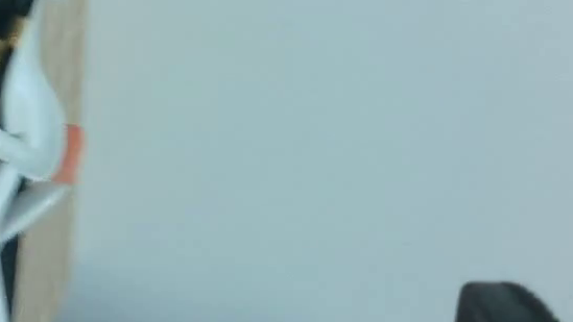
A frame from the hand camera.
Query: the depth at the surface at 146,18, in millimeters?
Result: Maybe 699 mm.
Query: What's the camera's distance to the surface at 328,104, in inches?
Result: Roughly 28.8 in from the viewpoint.
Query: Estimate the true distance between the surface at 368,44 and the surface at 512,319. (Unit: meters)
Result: I get 0.598 m.
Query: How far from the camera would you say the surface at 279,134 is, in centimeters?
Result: The surface at 279,134 sits about 75.3 cm away.
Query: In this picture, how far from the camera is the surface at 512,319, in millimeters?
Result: Somewhere near 107 mm.
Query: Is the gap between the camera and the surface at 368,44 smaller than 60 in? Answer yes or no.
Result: yes
